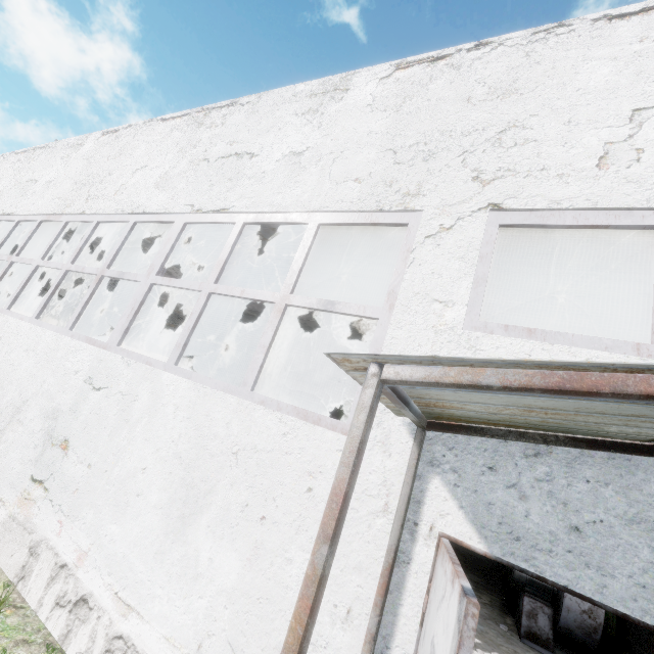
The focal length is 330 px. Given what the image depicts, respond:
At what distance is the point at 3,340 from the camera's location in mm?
6098

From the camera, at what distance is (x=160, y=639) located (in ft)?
9.20

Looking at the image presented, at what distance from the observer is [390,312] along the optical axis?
10.7ft

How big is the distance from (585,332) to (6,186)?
1708cm

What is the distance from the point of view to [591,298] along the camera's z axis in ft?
22.6

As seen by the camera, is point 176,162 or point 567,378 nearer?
point 567,378

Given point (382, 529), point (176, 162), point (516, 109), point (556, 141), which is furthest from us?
point (176, 162)

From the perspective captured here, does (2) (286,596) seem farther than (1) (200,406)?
No

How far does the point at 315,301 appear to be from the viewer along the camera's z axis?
3.68 meters

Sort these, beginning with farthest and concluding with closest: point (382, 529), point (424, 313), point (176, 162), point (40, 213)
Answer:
point (40, 213) → point (176, 162) → point (424, 313) → point (382, 529)

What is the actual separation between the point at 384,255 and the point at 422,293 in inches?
200

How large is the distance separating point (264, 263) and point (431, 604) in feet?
32.6

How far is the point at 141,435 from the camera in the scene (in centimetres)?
382

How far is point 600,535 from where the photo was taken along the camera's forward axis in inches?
79.8

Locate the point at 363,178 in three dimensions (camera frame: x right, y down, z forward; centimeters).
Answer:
(46, -188, 413)

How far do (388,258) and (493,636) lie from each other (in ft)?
26.7

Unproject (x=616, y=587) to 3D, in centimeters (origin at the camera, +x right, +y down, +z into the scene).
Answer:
(170, 152, 192)

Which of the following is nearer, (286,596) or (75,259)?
(286,596)

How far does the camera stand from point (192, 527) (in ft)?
10.2

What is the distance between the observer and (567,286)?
6789mm

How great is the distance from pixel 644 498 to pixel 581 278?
5.71m

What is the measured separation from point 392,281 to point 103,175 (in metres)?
7.67

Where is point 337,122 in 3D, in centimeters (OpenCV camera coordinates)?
(16, -302, 482)
